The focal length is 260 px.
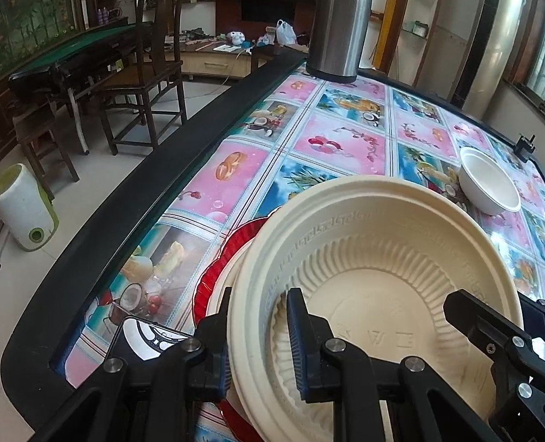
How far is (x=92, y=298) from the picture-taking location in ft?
0.600

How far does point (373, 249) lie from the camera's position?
5.70 inches

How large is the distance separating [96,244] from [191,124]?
22.1cm

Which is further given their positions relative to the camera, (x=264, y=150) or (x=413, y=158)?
(x=413, y=158)

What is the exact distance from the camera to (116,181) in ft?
4.238

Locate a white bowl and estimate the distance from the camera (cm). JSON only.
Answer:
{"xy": [488, 180], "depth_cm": 32.5}

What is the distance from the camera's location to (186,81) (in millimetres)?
2151

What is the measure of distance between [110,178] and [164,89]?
597 millimetres

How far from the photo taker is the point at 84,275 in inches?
7.53

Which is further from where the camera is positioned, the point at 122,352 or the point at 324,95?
the point at 324,95

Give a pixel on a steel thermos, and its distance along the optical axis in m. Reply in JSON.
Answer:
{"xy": [339, 16], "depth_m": 0.415}

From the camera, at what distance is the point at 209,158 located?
303 millimetres

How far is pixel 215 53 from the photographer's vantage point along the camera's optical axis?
1.901m

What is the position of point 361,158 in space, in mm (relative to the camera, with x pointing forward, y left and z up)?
(336, -122, 85)

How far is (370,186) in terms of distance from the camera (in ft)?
0.440

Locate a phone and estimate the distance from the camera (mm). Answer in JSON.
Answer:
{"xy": [143, 337], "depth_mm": 162}

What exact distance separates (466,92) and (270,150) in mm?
2095

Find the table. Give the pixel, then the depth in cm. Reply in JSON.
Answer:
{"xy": [335, 139], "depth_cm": 35.8}

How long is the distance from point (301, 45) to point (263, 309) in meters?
2.368

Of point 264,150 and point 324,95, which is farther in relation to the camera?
point 324,95

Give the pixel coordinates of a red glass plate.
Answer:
(220,263)

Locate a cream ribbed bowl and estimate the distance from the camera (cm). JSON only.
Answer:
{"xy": [386, 280], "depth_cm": 14.3}

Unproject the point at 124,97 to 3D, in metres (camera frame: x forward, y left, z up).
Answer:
(1.138, 0.789, 0.672)
